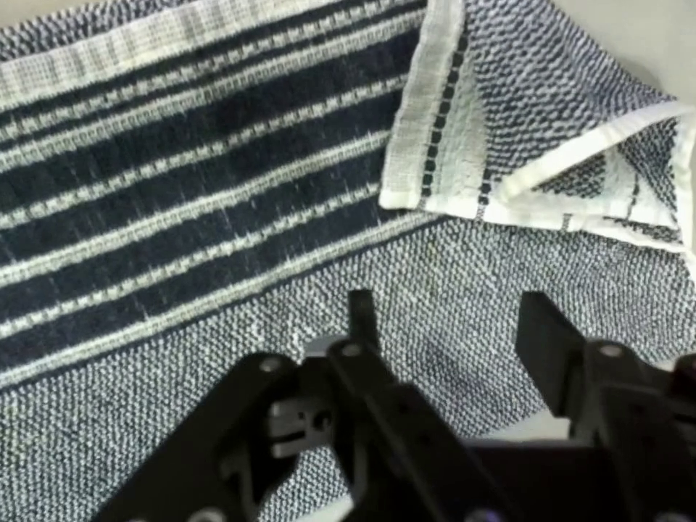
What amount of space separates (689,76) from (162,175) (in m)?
0.255

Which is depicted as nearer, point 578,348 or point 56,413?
point 578,348

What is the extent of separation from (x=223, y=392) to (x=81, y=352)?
0.462 ft

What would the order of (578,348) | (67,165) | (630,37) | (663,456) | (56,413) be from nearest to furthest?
(663,456), (578,348), (67,165), (56,413), (630,37)

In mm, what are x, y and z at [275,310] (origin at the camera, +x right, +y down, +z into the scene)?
(-32, 22, 234)

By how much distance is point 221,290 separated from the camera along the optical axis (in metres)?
0.227

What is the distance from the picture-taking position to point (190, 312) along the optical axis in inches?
8.90

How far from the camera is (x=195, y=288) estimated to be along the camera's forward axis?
224mm

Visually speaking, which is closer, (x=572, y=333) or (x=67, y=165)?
(x=572, y=333)

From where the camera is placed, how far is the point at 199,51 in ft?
0.652

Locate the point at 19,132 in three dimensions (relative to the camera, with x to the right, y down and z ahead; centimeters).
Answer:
(-11.8, -4.6, 19.3)

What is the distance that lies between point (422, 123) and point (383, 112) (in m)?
0.017

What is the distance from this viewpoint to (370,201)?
0.231 metres

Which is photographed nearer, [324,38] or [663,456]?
[663,456]

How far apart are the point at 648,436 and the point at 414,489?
0.042 m

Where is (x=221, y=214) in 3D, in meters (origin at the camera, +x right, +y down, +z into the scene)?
(-0.052, -0.019, 0.218)

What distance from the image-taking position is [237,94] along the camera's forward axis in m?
0.206

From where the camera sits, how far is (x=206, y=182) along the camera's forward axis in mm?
213

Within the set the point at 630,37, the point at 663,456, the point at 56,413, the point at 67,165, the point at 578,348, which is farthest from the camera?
the point at 630,37

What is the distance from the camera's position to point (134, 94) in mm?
198

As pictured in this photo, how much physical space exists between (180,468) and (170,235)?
14.3 cm

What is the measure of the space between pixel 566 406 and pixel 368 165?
12.9cm

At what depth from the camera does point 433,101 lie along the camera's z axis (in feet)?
0.728
